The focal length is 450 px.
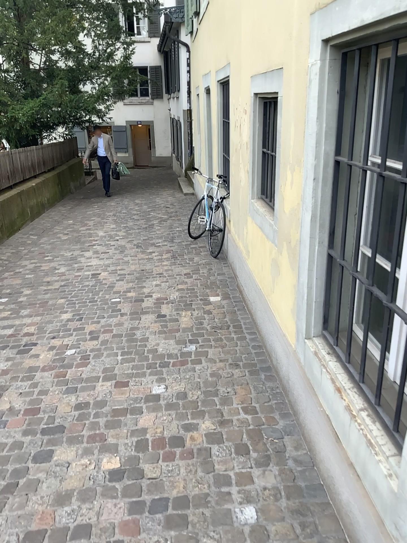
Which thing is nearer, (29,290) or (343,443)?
(343,443)

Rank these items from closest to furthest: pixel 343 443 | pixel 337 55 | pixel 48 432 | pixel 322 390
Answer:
pixel 343 443, pixel 337 55, pixel 322 390, pixel 48 432

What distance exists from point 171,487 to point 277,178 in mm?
1750

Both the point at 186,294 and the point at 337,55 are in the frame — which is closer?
the point at 337,55

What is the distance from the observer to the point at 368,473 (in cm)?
152

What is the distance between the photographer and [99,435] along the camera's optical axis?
2387 millimetres

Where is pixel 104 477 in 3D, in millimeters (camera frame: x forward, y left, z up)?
(2080, 455, -975)

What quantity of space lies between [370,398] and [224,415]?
1.01m

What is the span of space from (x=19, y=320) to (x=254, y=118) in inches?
104

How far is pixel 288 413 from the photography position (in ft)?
8.12

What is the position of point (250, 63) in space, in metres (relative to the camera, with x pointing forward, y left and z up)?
(3.35, -0.35, 1.50)

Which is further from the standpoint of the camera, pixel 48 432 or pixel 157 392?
pixel 157 392

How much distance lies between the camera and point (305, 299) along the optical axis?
7.21 ft

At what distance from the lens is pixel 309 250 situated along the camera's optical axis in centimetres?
214

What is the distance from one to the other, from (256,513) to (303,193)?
4.60 ft

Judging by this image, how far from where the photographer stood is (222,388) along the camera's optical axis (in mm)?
2758

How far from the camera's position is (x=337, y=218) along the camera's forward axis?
2047 mm

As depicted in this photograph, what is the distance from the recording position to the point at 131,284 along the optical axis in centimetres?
462

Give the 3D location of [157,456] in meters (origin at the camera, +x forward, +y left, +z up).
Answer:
(2.20, 0.22, -0.93)

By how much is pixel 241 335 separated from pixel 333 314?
132cm

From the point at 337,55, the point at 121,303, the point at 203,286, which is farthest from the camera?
the point at 203,286

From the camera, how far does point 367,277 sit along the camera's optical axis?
165cm

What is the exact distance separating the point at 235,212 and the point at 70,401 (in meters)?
2.38
